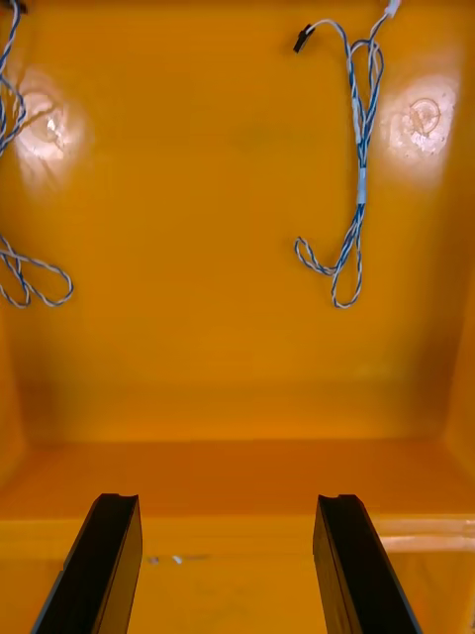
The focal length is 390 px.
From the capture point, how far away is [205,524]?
22.8 centimetres

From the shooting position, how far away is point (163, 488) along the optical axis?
24.7 centimetres

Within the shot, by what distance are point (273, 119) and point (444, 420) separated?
0.23 m

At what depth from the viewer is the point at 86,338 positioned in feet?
0.84

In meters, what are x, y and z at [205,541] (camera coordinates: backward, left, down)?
(-0.232, 0.014, 0.134)

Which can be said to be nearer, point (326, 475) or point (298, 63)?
point (298, 63)

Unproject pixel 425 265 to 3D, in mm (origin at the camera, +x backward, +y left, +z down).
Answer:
(-242, -122, -32)

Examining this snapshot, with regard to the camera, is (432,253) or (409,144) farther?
(432,253)

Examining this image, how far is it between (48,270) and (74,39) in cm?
12.6

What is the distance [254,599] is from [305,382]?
21.6 centimetres

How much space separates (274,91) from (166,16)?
66 mm

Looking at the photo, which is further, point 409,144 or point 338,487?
point 338,487

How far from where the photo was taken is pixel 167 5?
197 millimetres

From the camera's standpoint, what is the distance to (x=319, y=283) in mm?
245

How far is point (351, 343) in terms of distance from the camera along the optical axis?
0.26 meters

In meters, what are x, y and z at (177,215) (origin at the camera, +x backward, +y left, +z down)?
(-0.230, 0.030, -0.060)

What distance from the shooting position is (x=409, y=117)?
214mm

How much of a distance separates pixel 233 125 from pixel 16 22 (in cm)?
12.0

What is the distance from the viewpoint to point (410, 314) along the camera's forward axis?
0.829 ft

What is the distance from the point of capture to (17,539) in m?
0.23

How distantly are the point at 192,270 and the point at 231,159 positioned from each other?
2.69 inches
